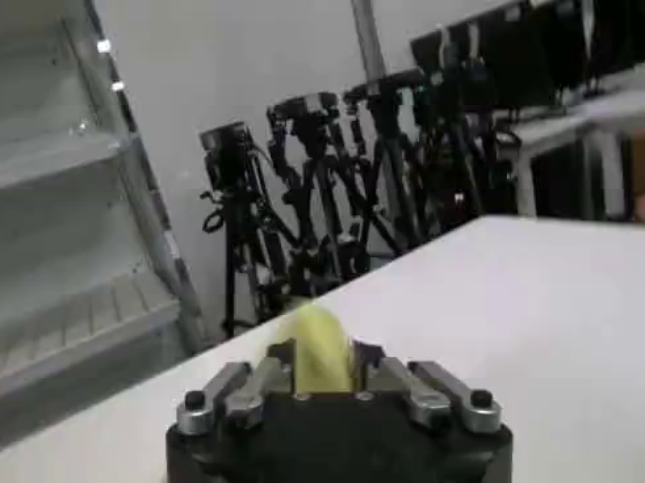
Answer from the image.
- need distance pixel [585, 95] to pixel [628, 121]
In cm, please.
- That's roughly 66.7 cm.
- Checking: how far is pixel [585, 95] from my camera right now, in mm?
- Its depth is about 2010 mm.
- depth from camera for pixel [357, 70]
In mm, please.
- Around 1817 mm.
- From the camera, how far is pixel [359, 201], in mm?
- Estimated at 1398 mm.
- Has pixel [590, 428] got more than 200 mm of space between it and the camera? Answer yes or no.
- yes
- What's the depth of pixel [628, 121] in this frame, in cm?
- Looks like 143.6 cm.
